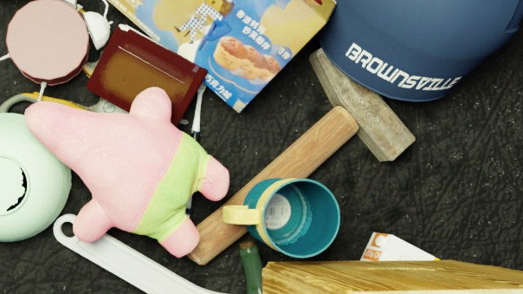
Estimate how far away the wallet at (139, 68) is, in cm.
91.2
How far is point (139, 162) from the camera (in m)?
0.824
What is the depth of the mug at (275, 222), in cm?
87.3
